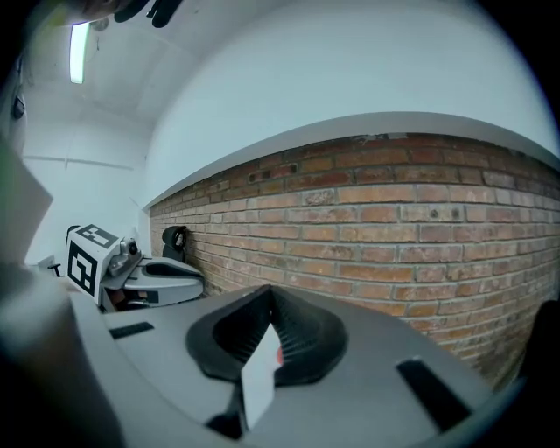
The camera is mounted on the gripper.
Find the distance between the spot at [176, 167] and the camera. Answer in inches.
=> 26.8 inches
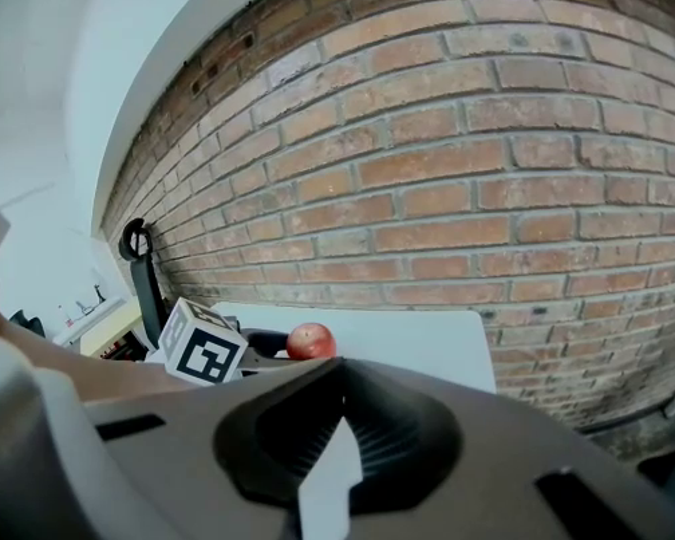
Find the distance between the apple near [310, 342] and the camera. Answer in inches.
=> 11.6 inches
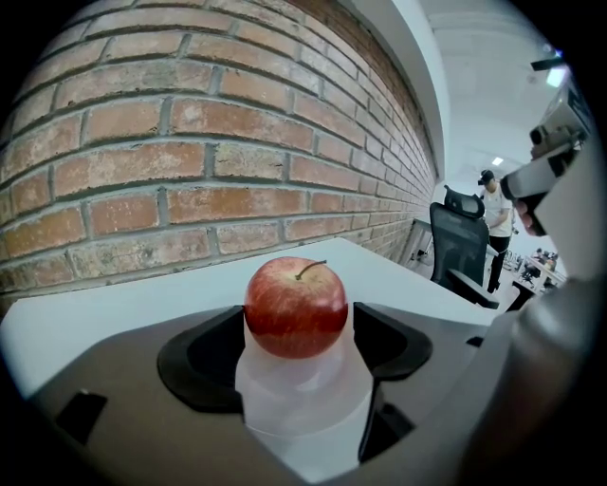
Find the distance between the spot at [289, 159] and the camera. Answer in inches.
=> 8.8 inches
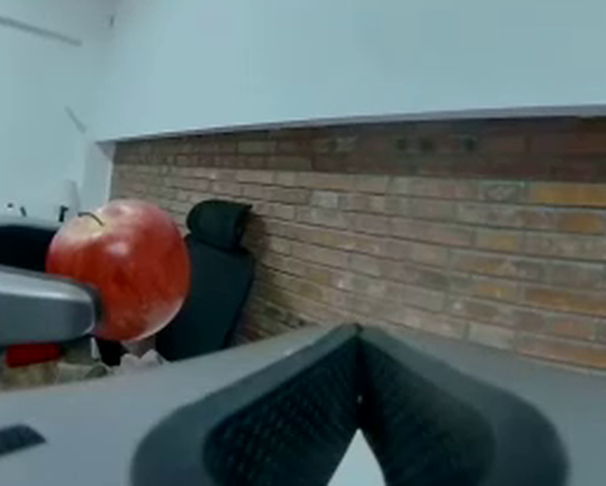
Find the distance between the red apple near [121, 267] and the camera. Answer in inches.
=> 7.3 inches
